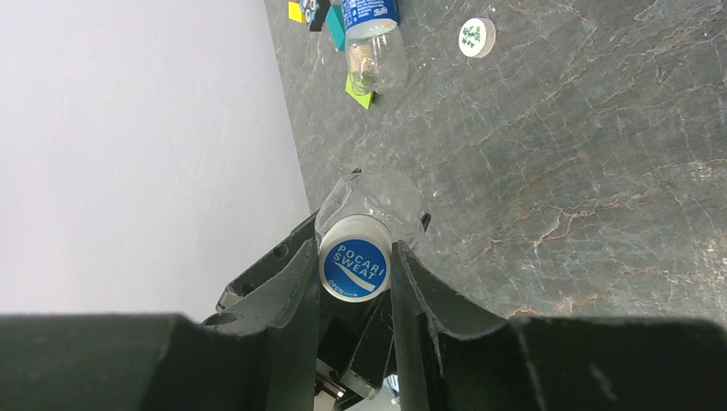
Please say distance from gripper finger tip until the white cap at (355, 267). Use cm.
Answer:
0.9
